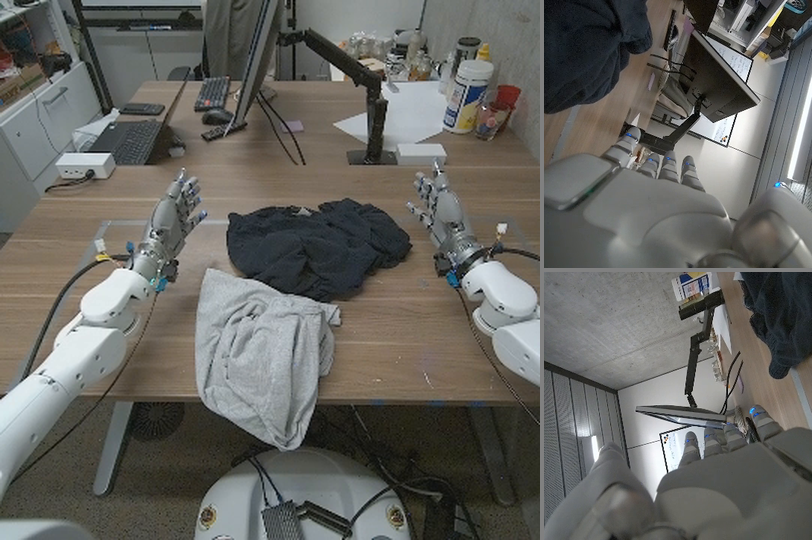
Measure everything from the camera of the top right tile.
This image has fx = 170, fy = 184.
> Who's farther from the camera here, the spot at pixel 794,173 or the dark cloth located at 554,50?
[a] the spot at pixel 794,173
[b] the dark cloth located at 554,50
a
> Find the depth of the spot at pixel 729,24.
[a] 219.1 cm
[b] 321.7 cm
a
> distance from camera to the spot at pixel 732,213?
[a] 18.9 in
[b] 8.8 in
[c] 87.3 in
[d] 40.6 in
c
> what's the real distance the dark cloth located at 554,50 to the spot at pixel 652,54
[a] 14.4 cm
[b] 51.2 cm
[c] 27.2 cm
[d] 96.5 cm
b
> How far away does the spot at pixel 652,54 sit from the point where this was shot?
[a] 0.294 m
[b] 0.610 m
b
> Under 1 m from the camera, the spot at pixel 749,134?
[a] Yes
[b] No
b
